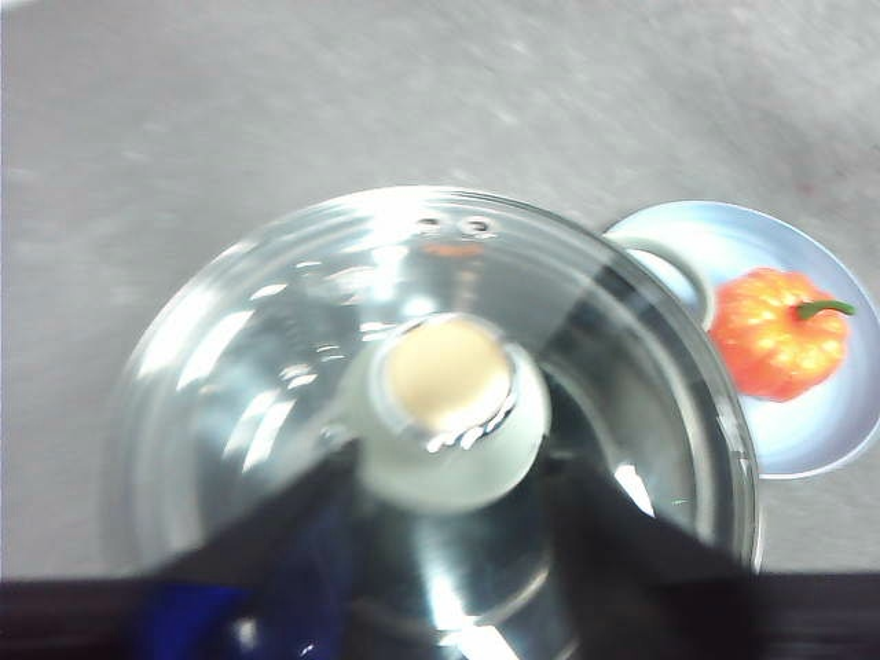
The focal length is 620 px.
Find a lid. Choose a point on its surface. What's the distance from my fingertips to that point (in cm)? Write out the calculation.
Where the fingertips would meet: at (449, 456), depth: about 13.3 cm
Lid: at (459, 330), depth: about 20.1 cm
Forward = object depth - fingertip depth = 20.1 - 13.3 = 6.8 cm
Right of the fingertips: about 0.3 cm
Down from the fingertips: about -2.7 cm
Straight-line distance = sqrt(forward^2 + right^2 + down^2) = sqrt(6.8^2 + 0.3^2 + (-2.7)^2) = 7.3 cm
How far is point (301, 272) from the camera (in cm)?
28.7
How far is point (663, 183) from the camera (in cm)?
49.5
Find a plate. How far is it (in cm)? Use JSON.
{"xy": [805, 436], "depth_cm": 39.4}
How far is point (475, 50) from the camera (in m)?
0.560
